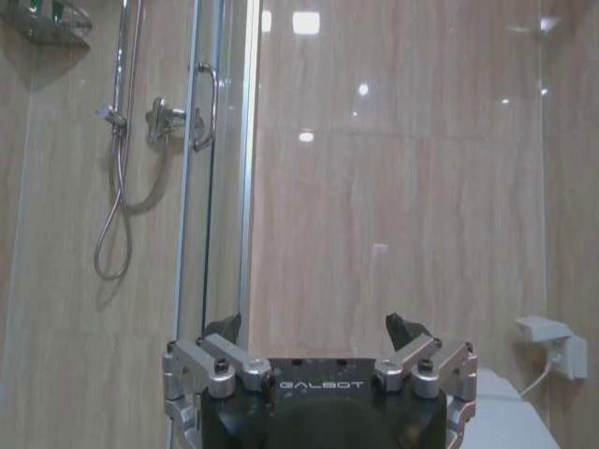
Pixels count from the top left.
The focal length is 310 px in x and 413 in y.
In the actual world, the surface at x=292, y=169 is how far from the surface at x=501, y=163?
Roughly 73.5 centimeters.

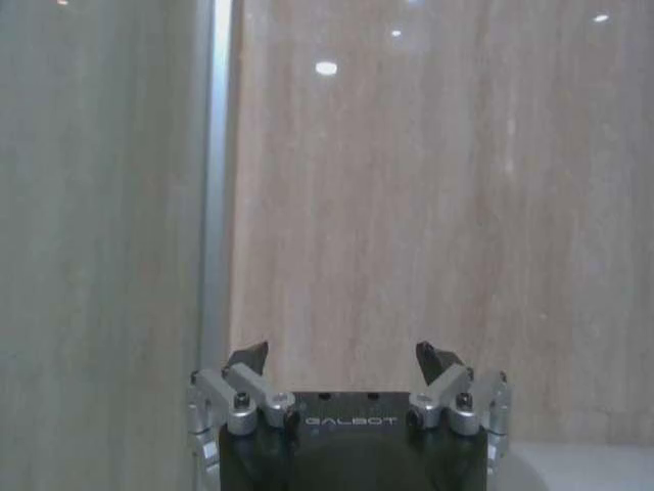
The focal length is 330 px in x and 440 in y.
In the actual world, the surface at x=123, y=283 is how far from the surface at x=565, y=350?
Roughly 57.6 centimeters.

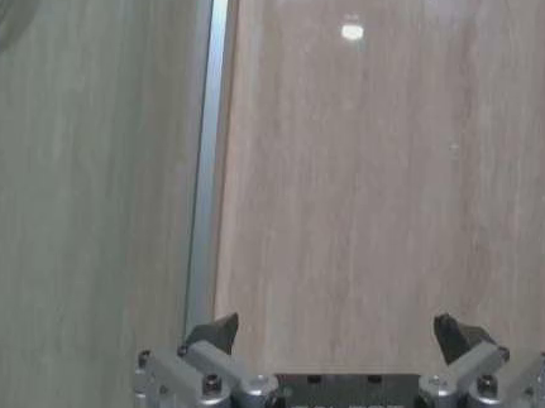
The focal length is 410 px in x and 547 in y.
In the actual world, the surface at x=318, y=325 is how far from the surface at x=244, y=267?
Roughly 12.1 centimeters.

